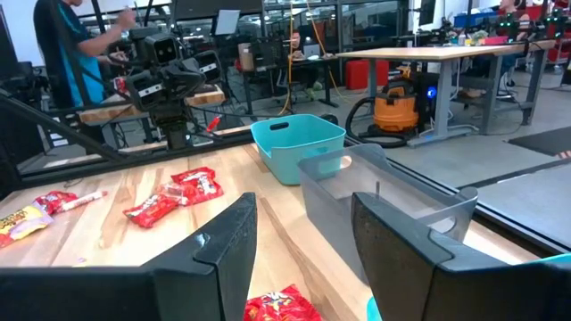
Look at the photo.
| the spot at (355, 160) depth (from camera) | 17.7 in |
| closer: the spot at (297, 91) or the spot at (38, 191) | The spot at (38, 191) |
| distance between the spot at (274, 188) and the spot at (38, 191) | 20.3 in |
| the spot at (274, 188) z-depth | 20.4 in |
